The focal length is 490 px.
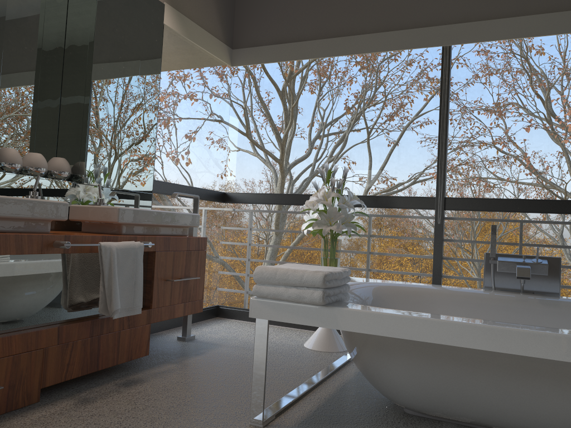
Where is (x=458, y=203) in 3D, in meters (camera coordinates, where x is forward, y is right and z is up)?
(3.52, 1.23, 0.04)

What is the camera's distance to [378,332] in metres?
1.78

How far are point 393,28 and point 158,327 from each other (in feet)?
9.28

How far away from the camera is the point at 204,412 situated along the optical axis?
207cm

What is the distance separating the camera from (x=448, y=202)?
3.55m

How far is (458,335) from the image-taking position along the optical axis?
1.67 metres

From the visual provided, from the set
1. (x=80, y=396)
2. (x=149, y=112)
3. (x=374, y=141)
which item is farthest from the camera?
(x=374, y=141)

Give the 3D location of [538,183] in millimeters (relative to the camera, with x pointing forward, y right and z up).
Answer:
(18460, 9461, 971)

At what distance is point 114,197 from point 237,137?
157 inches

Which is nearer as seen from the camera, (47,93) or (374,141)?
(47,93)

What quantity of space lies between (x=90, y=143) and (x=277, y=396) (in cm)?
176

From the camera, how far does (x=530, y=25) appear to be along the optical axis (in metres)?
3.36

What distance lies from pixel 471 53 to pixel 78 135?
4.49 metres

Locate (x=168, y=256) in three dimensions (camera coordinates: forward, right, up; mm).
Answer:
(2847, -673, -271)

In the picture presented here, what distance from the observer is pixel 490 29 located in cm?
346

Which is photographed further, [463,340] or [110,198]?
[110,198]

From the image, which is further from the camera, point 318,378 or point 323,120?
point 323,120

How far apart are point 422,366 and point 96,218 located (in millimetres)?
1770

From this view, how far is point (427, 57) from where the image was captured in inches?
230

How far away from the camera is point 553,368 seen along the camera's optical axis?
5.72 ft

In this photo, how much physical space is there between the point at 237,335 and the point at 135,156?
145 cm

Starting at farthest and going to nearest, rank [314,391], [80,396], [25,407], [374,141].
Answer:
[374,141]
[314,391]
[80,396]
[25,407]

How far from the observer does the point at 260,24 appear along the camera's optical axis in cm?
424
